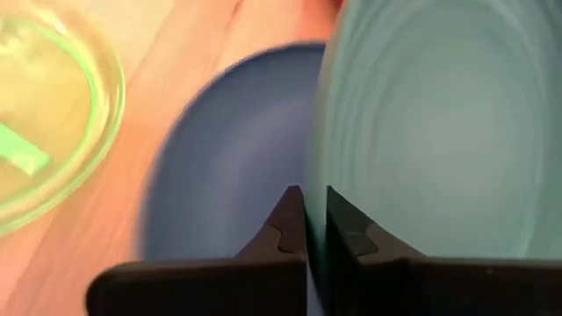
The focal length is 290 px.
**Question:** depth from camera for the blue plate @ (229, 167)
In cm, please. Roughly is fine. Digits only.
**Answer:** 16

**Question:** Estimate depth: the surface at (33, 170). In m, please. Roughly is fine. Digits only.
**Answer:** 0.14

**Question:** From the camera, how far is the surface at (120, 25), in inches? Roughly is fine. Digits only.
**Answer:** 7

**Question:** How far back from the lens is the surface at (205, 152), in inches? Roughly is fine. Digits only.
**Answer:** 6

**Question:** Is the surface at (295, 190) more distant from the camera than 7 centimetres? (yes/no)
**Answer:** Yes.

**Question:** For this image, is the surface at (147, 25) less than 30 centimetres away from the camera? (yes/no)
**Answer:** Yes.

